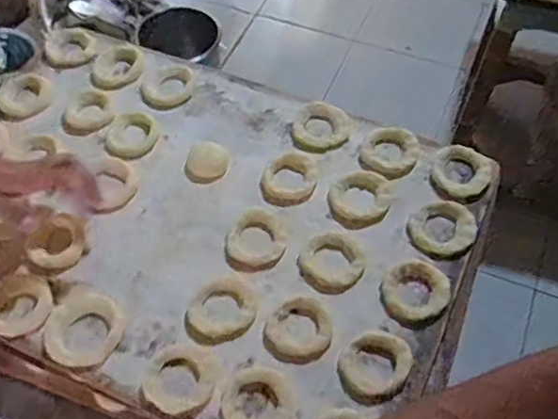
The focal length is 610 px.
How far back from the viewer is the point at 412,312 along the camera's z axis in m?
0.597

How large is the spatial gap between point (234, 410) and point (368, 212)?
25.5cm

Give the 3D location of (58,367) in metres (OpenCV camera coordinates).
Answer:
(-0.206, 0.148, 0.557)

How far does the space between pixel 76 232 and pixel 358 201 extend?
11.92 inches

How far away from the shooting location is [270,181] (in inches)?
26.39

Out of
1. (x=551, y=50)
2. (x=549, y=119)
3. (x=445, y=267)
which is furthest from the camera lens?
(x=549, y=119)

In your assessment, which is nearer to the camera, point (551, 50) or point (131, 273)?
point (131, 273)

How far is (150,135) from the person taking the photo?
719 millimetres

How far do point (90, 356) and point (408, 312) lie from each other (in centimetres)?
30.7

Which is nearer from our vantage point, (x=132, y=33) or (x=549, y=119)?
(x=549, y=119)

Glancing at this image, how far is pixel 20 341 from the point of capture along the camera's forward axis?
22.63 inches

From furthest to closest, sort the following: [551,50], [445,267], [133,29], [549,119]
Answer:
1. [133,29]
2. [549,119]
3. [551,50]
4. [445,267]

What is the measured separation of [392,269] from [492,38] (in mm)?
955

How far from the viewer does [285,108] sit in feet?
2.445

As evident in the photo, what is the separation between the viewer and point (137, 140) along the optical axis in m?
0.712

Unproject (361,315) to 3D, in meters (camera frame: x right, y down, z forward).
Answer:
(0.080, 0.103, 0.590)

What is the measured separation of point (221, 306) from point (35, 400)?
208 mm

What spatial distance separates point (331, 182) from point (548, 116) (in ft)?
3.602

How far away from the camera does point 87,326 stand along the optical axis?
0.575 metres

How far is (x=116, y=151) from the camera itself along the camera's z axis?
706 millimetres

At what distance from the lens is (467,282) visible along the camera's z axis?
2.094 feet

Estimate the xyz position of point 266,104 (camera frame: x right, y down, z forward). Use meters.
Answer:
(-0.015, -0.127, 0.749)

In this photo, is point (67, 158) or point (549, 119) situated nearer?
point (67, 158)
